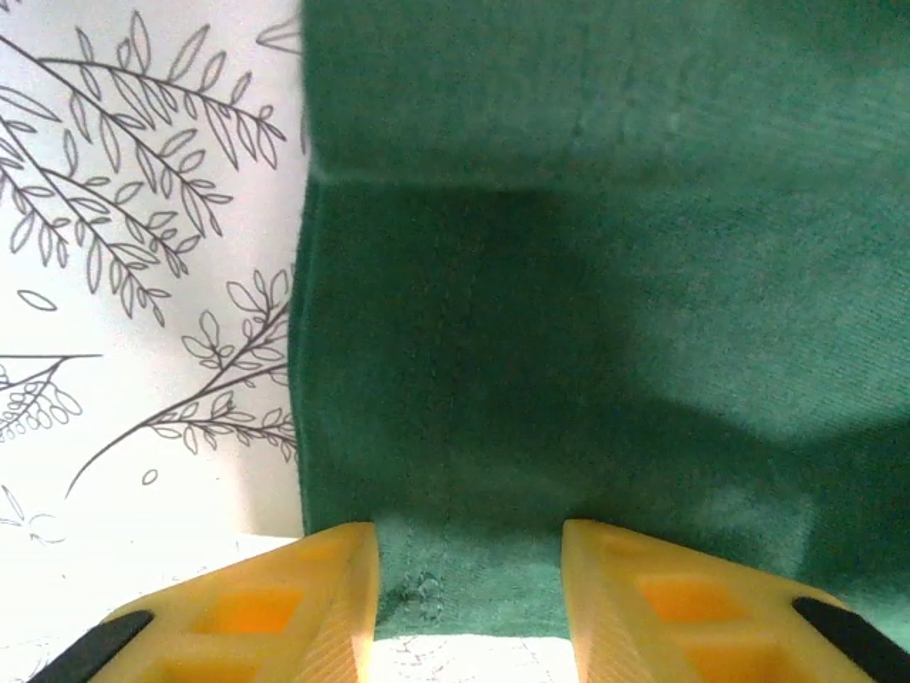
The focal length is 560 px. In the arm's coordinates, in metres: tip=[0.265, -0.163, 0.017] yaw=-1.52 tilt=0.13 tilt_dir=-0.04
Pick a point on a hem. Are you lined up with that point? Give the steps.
Hem: at (427, 569)
Where the gripper would land: (470, 537)
Error right in the picture: about -0.007 m
Error up in the picture: about -0.009 m
Picture right, in the arm's axes = (cos(yaw), sin(yaw)) = (cos(-1.52), sin(-1.52)) = (0.051, -0.999)
Picture up, in the arm's axes = (-sin(yaw), cos(yaw)) = (0.999, 0.051)
Move = error right * picture right + error up * picture up = -0.007 * (0.051, -0.999) + (-0.009) * (0.999, 0.051) = (-0.009, 0.007) m
New position = tip + move = (0.265, -0.163) + (-0.009, 0.007) = (0.256, -0.156) m
Distance to move = sqrt((-0.009)^2 + 0.007^2) = 0.011 m
Lined up (within 0.02 m)? 0.011 < 0.02, so yes
